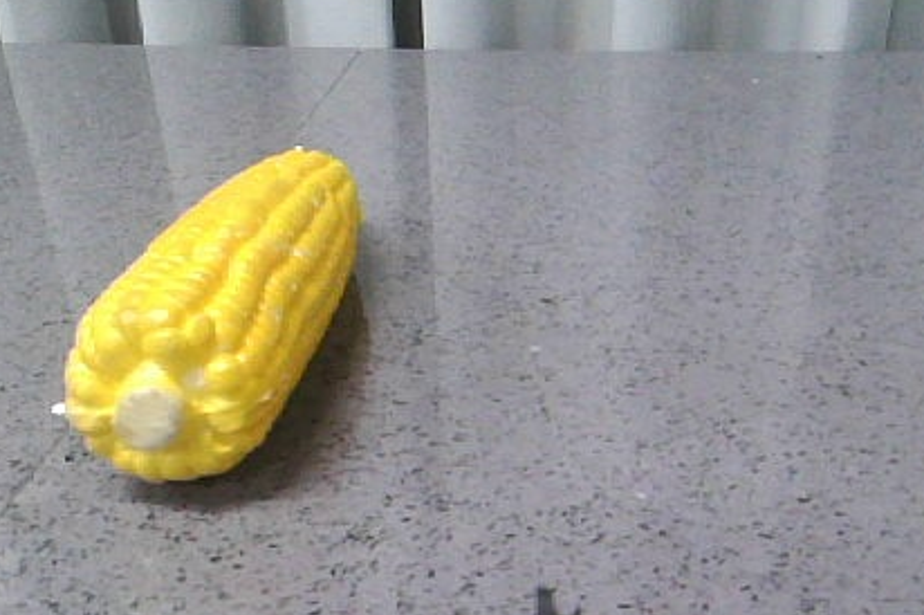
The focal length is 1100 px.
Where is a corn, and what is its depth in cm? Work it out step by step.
Pixel: (191, 355)
Endpoints: (135, 260), (309, 359)
Apparent span = √((309 − 135)² + (359 − 260)²) = 200 px
Actual span ≈ 4.7 cm
Distance from the camera = focal length × actual span ÷ apparent span = 1100 × 4.7 ÷ 200 = 25.9 cm
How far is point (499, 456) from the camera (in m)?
0.28
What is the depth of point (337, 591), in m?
0.23
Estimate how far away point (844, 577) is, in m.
0.24
